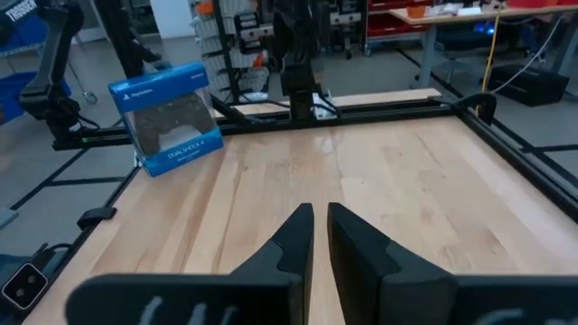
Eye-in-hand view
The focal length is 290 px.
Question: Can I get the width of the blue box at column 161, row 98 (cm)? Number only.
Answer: 17.0

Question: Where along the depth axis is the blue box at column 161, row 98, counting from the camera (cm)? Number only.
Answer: 53.7

